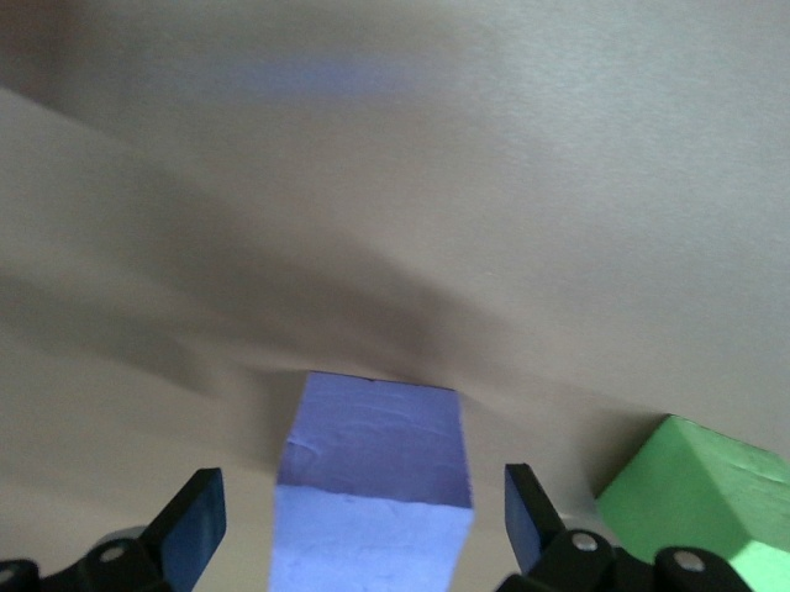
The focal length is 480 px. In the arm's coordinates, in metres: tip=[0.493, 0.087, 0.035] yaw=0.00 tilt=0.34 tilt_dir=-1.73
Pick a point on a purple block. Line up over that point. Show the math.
Purple block: pixel (370, 475)
Spot straight below the gripper: (366, 471)
Gap right in the image ≈ 0.004 m
Gap up in the image ≈ 0.013 m
Image right, in the arm's axes = (cos(yaw), sin(yaw)) = (cos(0.00), sin(0.00)) = (1.000, 0.000)
Image up, in the arm's axes = (-sin(yaw), cos(yaw)) = (0.000, 1.000)
Move = gap right × image right + gap up × image up = 0.004 × (1.000, 0.000) + 0.013 × (0.000, 1.000) = (0.004, 0.013) m
Goal = tip + move = (0.493, 0.087) + (0.004, 0.013) = (0.497, 0.100) m
Length of the move = √(0.004² + 0.013²) = 0.014 m
Lined up to begin with (within 0.02 m)? 0.014 < 0.02, so yes
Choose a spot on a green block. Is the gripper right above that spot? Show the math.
Green block: pixel (699, 493)
Spot straight below the gripper: (366, 471)
Gap right in the image ≈ 0.118 m
Gap up in the image ≈ -0.011 m
Image right, in the arm's axes = (cos(yaw), sin(yaw)) = (cos(0.00), sin(0.00)) = (1.000, 0.000)
Image up, in the arm's axes = (-sin(yaw), cos(yaw)) = (0.000, 1.000)
Move = gap right × image right + gap up × image up = 0.118 × (1.000, 0.000) + (-0.011) × (0.000, 1.000) = (0.118, -0.011) m
Goal = tip + move = (0.493, 0.087) + (0.118, -0.011) = (0.611, 0.076) m
Length of the move = √(0.118² + (-0.011)²) = 0.119 m
Lined up (within 0.02 m)? 0.119 ≥ 0.02, so no
